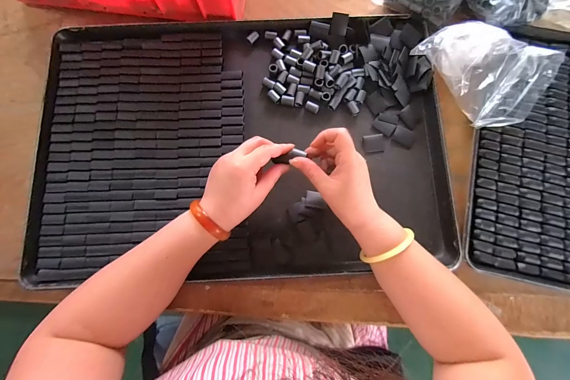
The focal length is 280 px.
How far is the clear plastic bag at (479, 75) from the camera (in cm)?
39.7
